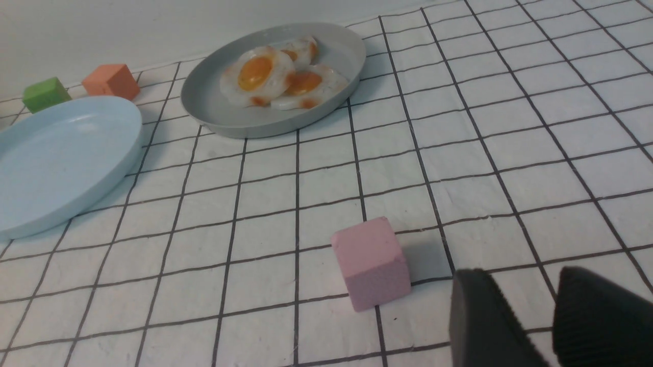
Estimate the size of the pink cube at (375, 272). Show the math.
Actual size ≈ 4.7 cm
Endpoints: (359, 224), (386, 302)
Apparent size = √((386 − 359)² + (302 − 224)²) = 83 px
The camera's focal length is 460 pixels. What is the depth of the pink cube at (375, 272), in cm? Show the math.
Depth = focal length × actual size ÷ apparent size = 460 × 4.7 ÷ 83 = 26.0 cm
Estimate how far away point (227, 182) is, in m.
0.379
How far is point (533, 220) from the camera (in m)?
0.290
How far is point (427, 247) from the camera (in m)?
0.292
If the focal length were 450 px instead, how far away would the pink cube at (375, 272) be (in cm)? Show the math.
Depth = focal length × actual size ÷ apparent size = 450 × 4.7 ÷ 83 = 25.5 cm
